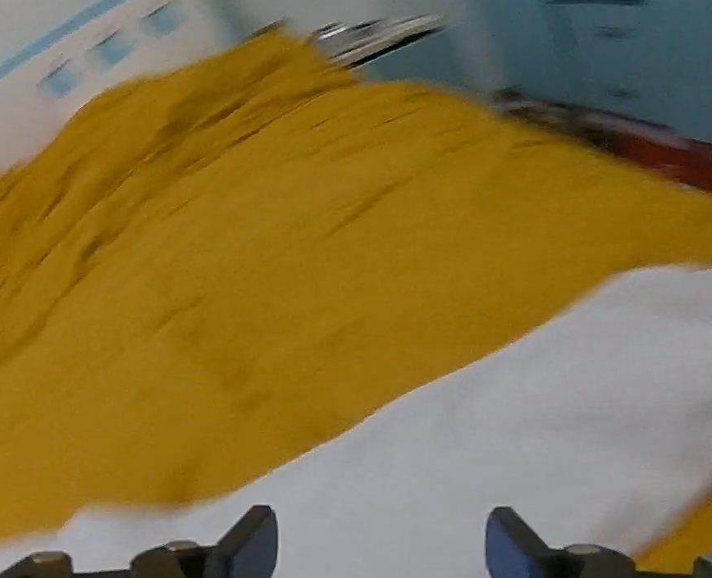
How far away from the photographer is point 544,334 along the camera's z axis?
1.010 ft

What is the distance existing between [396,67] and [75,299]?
1.020 meters

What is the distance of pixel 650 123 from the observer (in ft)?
4.986

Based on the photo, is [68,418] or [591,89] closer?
[68,418]

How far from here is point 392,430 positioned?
0.298 metres

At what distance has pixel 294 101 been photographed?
3.821 feet

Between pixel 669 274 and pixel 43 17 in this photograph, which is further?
pixel 43 17

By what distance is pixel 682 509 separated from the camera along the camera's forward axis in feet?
0.661

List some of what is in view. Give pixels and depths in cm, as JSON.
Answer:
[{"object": "garment", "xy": [555, 413], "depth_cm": 26.5}]

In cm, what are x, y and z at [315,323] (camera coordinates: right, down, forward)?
(-2.8, 2.4, 42.3)

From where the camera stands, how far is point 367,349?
1.221ft

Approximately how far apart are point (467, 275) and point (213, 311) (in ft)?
0.731

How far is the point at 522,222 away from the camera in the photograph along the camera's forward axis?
0.428 metres

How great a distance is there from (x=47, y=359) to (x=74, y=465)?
0.804 ft

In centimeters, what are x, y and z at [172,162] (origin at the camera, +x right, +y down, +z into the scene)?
(-33.3, -23.7, 107.2)

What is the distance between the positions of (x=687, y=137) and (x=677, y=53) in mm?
252

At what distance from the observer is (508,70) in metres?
1.989

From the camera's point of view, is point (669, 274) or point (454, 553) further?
point (669, 274)
